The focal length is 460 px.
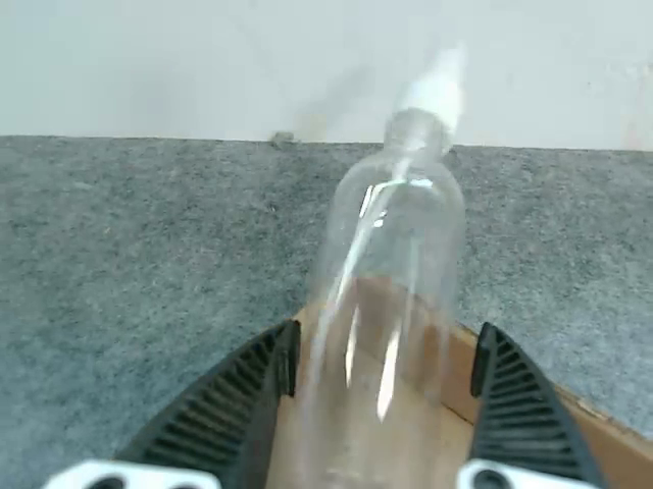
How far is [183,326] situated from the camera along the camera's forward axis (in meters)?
0.19

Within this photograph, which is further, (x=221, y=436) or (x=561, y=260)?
(x=561, y=260)

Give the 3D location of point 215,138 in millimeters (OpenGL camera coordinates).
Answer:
(-73, 63, -271)

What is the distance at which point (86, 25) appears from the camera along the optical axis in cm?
22.2

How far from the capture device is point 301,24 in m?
0.22

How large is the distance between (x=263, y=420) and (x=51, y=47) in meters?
0.23

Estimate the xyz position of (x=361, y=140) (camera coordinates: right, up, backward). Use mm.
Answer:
(13, 63, -274)

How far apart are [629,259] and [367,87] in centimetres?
15.7

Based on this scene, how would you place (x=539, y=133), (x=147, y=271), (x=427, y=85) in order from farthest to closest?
(x=539, y=133)
(x=427, y=85)
(x=147, y=271)

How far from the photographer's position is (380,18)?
22.2 cm

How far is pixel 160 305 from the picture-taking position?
0.20m

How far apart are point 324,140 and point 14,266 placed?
0.17 metres

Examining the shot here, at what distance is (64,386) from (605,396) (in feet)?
0.67

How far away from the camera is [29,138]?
0.26m

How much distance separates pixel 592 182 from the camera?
25.6 centimetres

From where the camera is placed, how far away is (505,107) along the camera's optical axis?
10.23 inches

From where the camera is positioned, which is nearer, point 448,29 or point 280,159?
point 448,29

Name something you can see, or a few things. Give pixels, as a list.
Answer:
- clear bottle [393, 255]
